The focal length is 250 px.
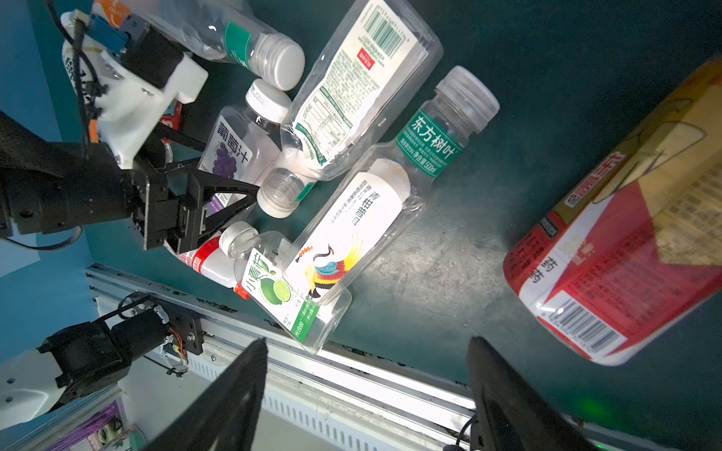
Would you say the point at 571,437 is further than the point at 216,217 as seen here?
No

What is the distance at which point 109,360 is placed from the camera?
34.8cm

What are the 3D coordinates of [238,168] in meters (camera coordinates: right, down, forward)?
(-0.125, -0.036, 0.256)

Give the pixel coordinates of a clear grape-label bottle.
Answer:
(234, 152)

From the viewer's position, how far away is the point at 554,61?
6.57 inches

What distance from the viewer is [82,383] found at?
316 mm

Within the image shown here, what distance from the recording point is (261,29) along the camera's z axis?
21.6 cm

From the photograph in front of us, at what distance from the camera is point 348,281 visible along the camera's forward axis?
0.678ft

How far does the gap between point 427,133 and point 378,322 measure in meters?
0.191

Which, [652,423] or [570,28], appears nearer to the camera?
[570,28]

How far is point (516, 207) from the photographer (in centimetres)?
19.2

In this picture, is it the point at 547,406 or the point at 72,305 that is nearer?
the point at 547,406

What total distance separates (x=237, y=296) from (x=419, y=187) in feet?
1.051

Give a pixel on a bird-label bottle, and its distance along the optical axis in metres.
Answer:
[351, 234], 0.184 metres

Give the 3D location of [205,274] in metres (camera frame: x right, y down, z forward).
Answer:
(-0.192, 0.077, 0.308)

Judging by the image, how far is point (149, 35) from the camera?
16.5cm

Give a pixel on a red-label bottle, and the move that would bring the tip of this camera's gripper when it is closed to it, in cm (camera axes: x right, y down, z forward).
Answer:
[624,234], offset (12.4, -3.8, 2.5)

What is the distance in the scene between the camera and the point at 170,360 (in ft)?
1.597

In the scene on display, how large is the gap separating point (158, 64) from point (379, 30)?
0.501 ft

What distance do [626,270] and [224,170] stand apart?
313mm
